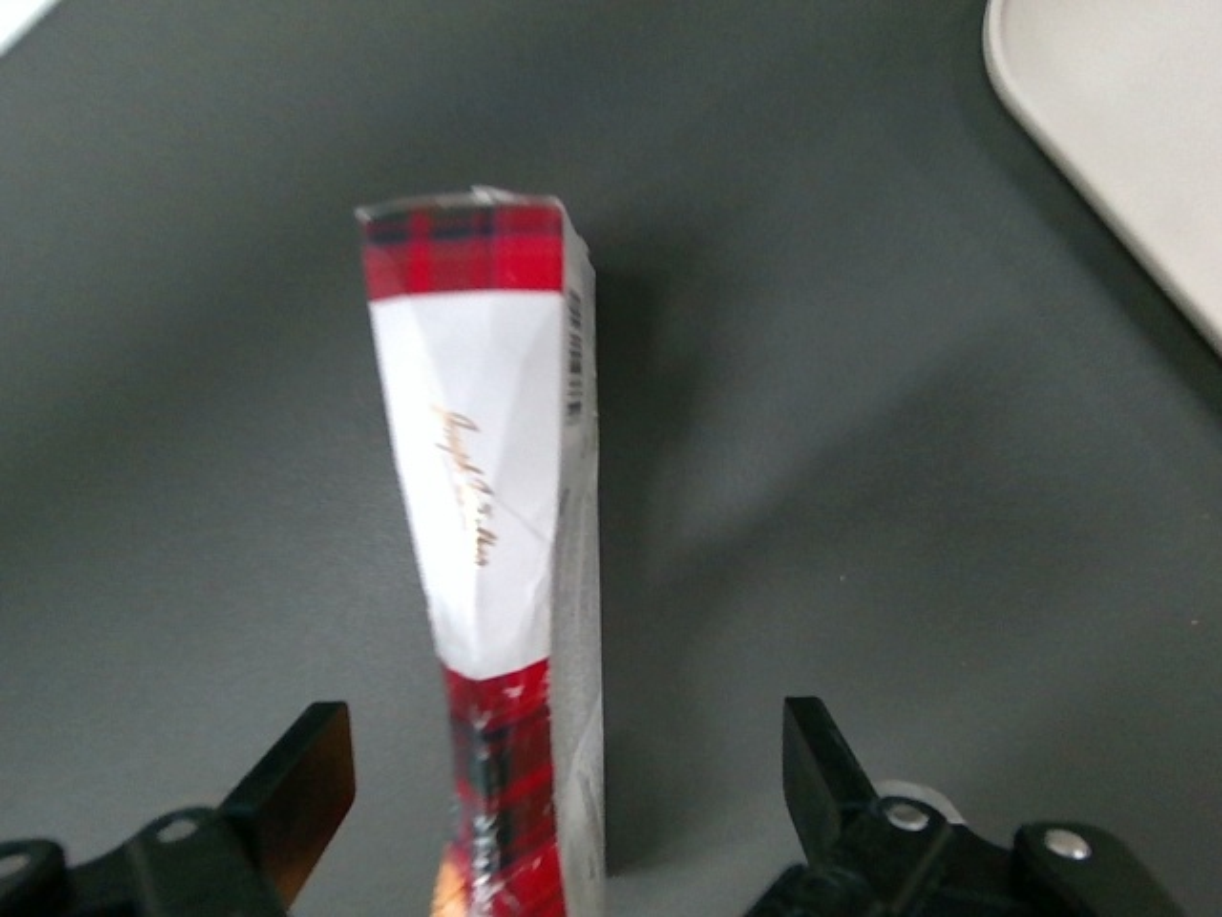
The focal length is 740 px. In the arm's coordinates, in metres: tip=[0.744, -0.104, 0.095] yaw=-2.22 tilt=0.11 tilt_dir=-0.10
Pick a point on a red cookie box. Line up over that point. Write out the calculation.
Red cookie box: pixel (493, 574)
Where the gripper would land: (561, 705)
Offset right in the image ≈ -0.010 m
Offset up in the image ≈ 0.034 m
Image right, in the arm's axes = (cos(yaw), sin(yaw)) = (cos(-2.22), sin(-2.22)) = (-0.605, -0.797)
Image up, in the arm's axes = (-sin(yaw), cos(yaw)) = (0.797, -0.605)
Move = offset right × image right + offset up × image up = -0.010 × (-0.605, -0.797) + 0.034 × (0.797, -0.605) = (0.033, -0.013) m
Target = tip + move = (0.744, -0.104) + (0.033, -0.013) = (0.777, -0.117) m
Length of the move = √(0.033² + (-0.013)²) = 0.035 m
Lined up already (within 0.02 m)? 0.035 ≥ 0.02, so no
